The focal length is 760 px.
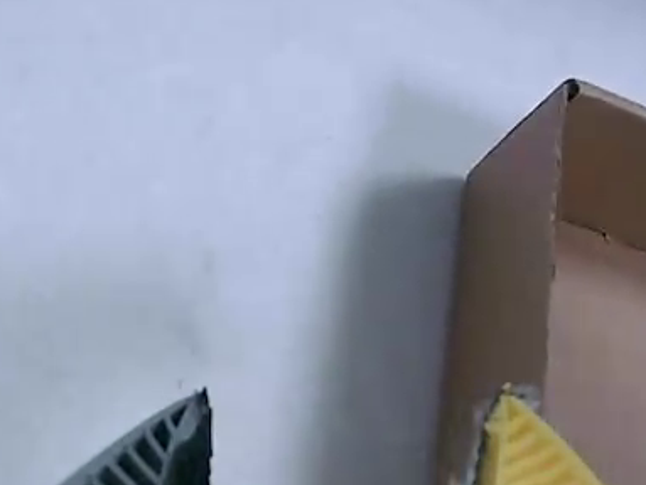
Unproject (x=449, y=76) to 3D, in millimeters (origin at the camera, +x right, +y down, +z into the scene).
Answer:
(44, -58, 276)

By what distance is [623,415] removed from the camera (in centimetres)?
24.4

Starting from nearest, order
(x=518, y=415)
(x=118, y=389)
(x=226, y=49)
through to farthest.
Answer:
(x=518, y=415)
(x=118, y=389)
(x=226, y=49)

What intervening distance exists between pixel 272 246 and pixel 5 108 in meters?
0.08

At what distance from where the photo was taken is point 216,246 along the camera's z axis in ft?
0.70

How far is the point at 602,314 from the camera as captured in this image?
0.849ft

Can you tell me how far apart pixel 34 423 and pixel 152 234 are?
0.196ft

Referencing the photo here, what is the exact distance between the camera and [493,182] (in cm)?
24.2

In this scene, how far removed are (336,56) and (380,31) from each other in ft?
0.08

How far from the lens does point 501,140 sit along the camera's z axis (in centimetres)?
26.9

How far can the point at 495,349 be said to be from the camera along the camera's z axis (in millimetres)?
205

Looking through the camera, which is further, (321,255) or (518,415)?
(321,255)

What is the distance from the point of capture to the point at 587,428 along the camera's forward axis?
237 mm

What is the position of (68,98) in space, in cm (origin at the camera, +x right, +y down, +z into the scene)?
(-7.3, -4.1, 21.8)

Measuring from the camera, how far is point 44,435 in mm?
176

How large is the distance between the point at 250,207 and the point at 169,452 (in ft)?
0.40

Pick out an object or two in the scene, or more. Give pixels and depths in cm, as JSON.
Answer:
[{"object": "cardboard box", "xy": [506, 285], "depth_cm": 21.2}]

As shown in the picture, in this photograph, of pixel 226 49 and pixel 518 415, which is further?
pixel 226 49
